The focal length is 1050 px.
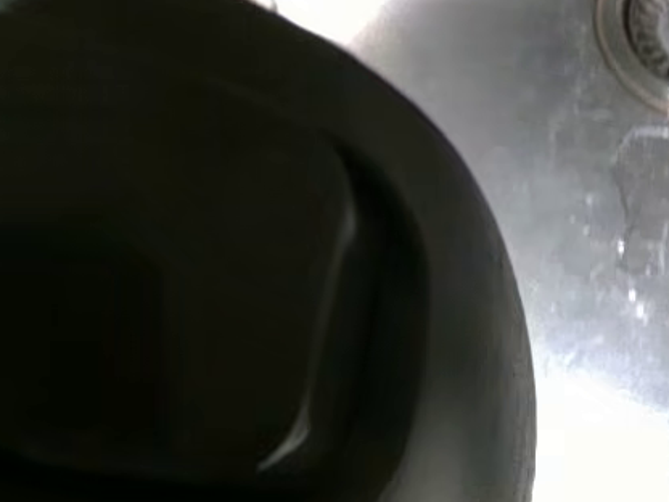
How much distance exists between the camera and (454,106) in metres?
0.54

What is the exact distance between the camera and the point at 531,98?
0.54 metres

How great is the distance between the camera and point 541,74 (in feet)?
1.77

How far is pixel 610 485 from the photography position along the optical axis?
19.03 inches

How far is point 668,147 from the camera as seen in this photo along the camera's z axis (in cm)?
51.8

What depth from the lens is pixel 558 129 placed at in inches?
20.84

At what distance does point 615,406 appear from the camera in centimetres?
49.2
